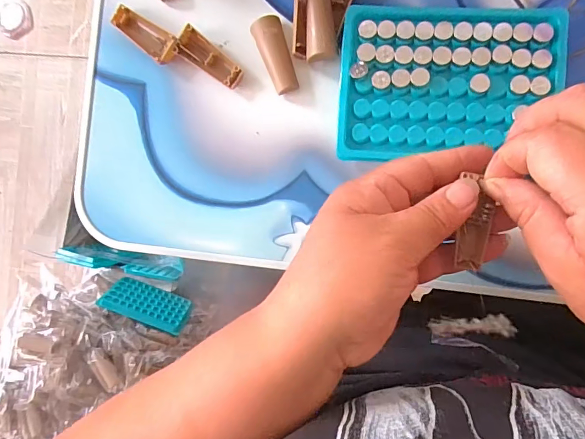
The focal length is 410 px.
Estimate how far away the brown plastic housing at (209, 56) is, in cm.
28.3
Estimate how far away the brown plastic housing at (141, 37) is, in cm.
28.8
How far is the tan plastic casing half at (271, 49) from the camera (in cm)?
27.8
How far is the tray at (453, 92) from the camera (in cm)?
26.0
